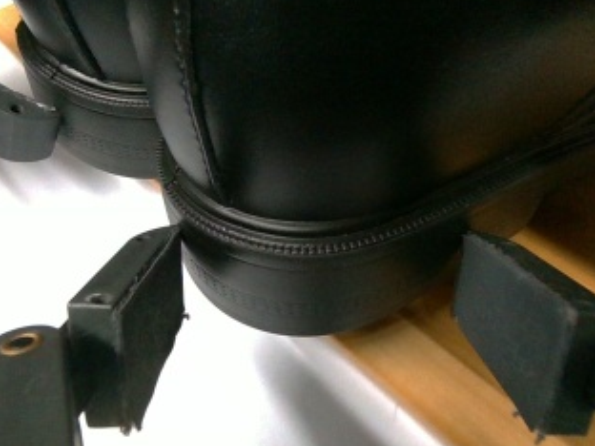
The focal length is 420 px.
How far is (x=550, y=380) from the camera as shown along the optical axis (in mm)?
69

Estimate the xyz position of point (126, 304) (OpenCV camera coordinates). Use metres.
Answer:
(-0.027, 0.013, 0.065)

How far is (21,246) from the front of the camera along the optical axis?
0.17m

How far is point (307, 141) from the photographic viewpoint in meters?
0.08

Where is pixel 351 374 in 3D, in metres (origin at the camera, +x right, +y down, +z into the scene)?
(0.017, 0.048, 0.133)

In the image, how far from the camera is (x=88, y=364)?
0.211 ft

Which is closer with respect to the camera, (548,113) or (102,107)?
(548,113)

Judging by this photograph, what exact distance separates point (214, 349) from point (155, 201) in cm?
7.1

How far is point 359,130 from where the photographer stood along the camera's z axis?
7.5cm

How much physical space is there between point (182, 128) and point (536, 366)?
0.237 ft

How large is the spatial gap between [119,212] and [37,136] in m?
0.05

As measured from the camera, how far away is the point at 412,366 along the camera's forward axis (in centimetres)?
12.4

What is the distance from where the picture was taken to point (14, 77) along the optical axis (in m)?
0.23

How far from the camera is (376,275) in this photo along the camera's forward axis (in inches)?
3.33

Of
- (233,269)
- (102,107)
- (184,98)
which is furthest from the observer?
(102,107)

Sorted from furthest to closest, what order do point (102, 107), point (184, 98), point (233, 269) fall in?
1. point (102, 107)
2. point (233, 269)
3. point (184, 98)

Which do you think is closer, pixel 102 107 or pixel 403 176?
pixel 403 176

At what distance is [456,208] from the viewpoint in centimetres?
8.2

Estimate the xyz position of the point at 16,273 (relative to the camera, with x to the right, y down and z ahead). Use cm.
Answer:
(-11.6, 2.1, 16.4)

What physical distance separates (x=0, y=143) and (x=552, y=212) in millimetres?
187

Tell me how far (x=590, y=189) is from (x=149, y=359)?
161mm

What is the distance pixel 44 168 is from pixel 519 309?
203mm
